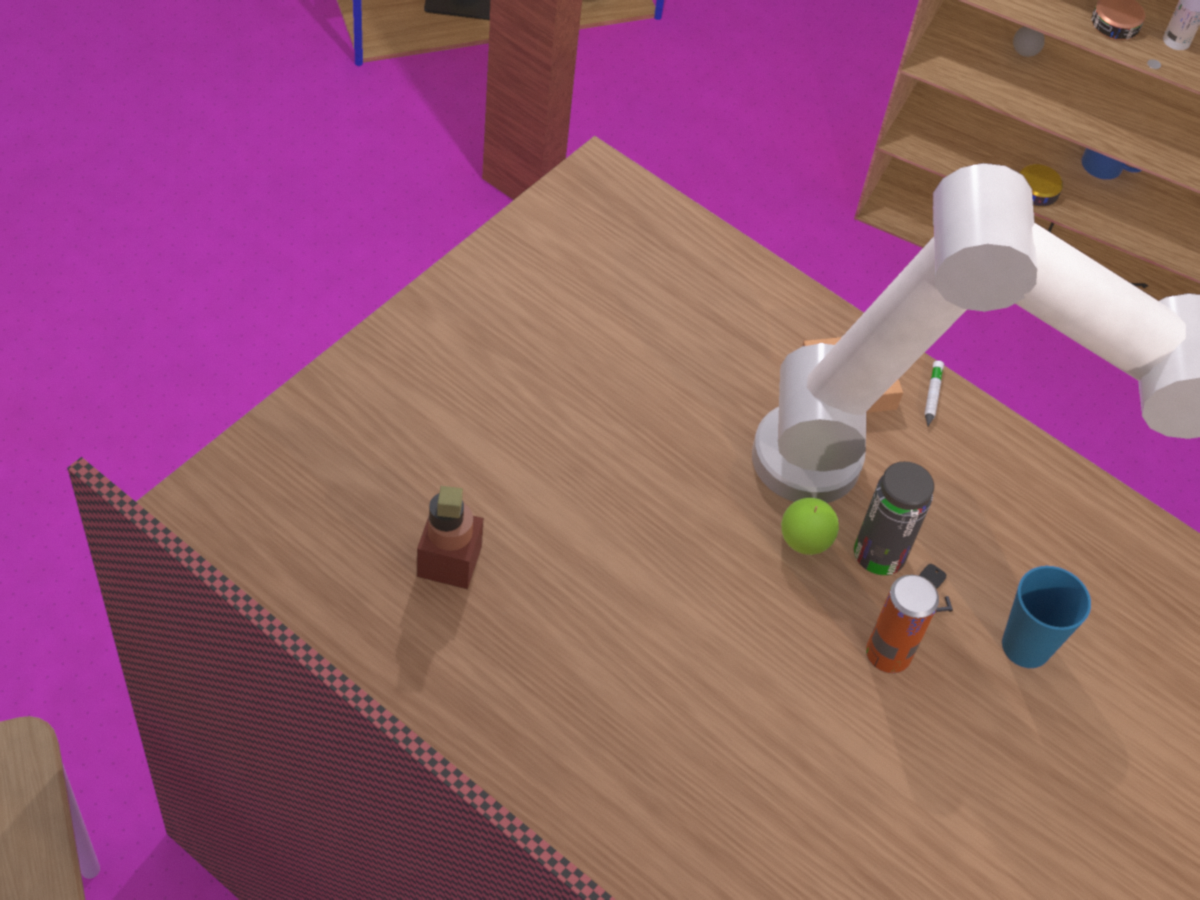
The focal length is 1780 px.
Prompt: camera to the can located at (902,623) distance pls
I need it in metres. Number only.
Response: 1.91

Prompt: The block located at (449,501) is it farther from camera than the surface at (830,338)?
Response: No.

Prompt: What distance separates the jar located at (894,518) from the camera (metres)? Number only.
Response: 1.98

